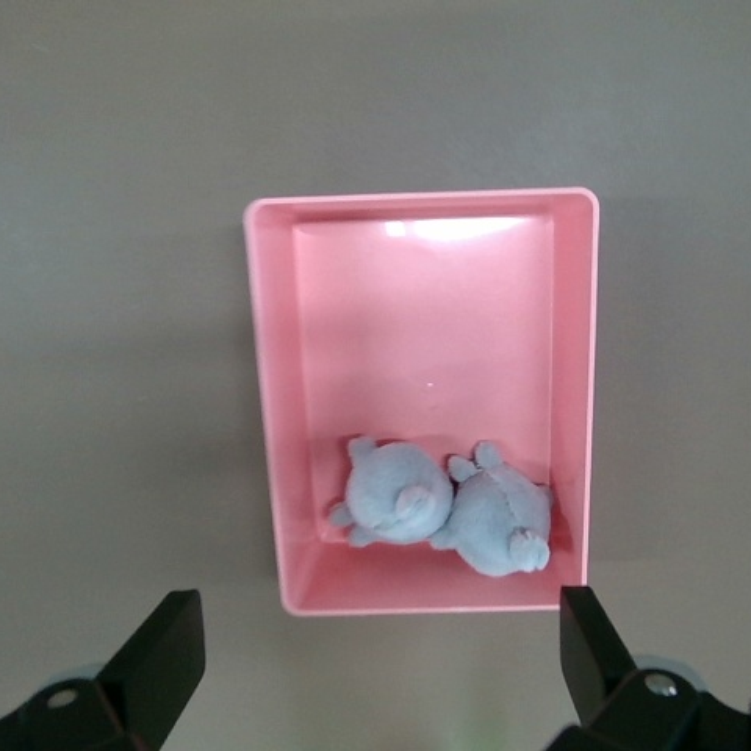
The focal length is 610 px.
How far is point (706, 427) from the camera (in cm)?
54.4
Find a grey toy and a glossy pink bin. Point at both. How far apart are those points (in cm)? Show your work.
Grey toy: at (496, 528), depth ≈ 49.3 cm
Glossy pink bin: at (426, 319), depth ≈ 52.6 cm
Offset across the image ≈ 18.2 cm
Depth offset = 52.6 - 49.3 = 3.3 cm
Total distance = √(offset across the image² + depth offset²) = √(18.2² + 3.3²) = 18.5 cm
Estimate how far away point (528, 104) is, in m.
0.483
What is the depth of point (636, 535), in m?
0.570
